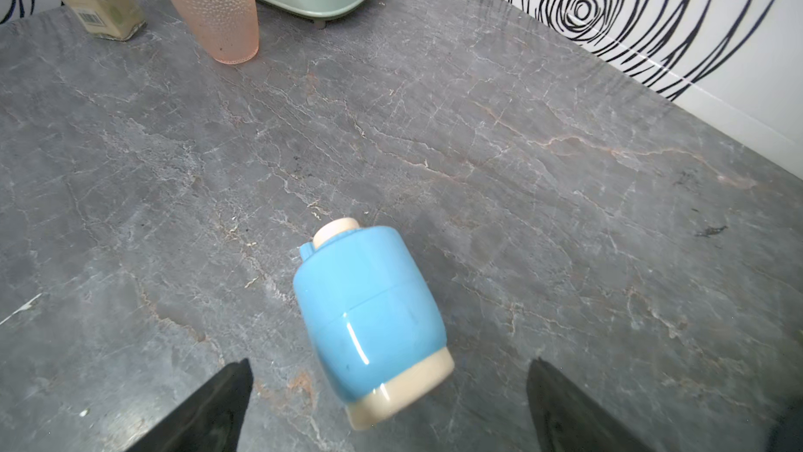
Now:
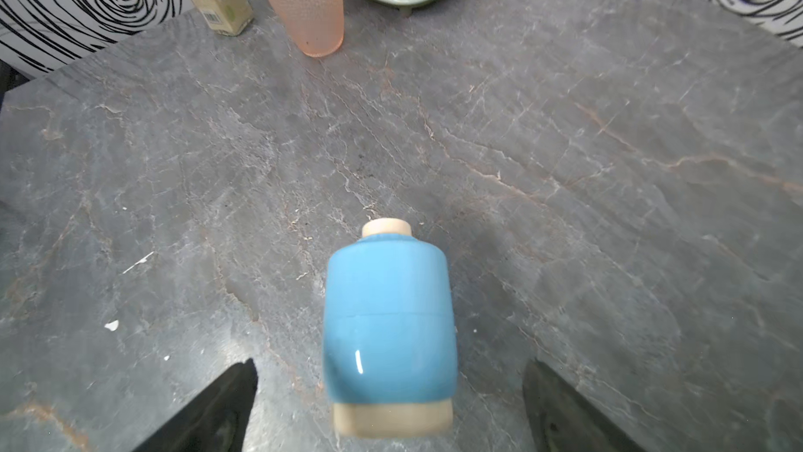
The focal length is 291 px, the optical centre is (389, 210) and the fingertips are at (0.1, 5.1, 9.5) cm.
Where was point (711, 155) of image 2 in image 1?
[568, 135]
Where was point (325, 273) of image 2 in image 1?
[283, 275]
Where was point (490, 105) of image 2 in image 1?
[409, 106]
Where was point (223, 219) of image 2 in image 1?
[140, 239]
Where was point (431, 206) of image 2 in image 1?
[373, 196]
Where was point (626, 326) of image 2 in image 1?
[537, 266]
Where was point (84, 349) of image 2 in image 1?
out of view
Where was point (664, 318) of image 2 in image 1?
[560, 255]
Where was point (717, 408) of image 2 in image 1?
[600, 309]
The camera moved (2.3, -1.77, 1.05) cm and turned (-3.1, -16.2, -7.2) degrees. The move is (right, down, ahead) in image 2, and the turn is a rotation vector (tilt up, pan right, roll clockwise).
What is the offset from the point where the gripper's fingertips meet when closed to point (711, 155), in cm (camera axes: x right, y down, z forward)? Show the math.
Same point in image 1: (568, 135)
Lens distortion: small, but non-square pixels can throw off triangulation
Depth by eye ~ 20.4 cm
Right of the camera ~ 22.7 cm
Down from the camera ~ -3.6 cm
Offset = (right, down, depth) - fingertips = (22.7, -3.6, 20.4) - (0.1, 5.1, 9.5) = (22.6, -8.7, 10.9) cm
Would the fingertips close on that exact spot? no
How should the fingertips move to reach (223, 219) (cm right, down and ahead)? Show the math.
Same point in image 1: (140, 239)
Lens distortion: small
Corrected for the turn = (140, 239) rotated by (3.1, 16.2, 7.2) degrees = (257, 198)
Parallax in x = 257 - 223 = 34 px
Pixels from centre = 257 - 389 = -132 px
Depth = (focal length * move right - pixels from centre * move ahead) / parallax = (291 * 2.3 - (-132) * 1.05) / 34 = (669.3 - (-138.6)) / 34 = 807.9 / 34 = 23.8 cm
Right of the camera = (x - centre x) * depth / focal length = (223 - 389) * 23.8 / 291 = -13.6 cm
Down from the camera = (y - centre y) * depth / focal length = (219 - 210) * 23.8 / 291 = 0.7 cm
Offset = (right, down, depth) - fingertips = (-13.6, 0.7, 23.8) - (0.1, 5.1, 9.5) = (-13.7, -4.4, 14.3) cm
Would the fingertips close on that exact spot? no
